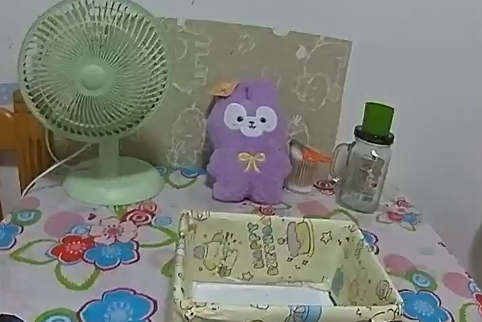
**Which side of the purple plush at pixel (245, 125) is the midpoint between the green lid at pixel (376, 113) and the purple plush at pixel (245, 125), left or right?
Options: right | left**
right

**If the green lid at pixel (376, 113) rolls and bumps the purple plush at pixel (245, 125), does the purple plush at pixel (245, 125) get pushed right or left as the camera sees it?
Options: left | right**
left

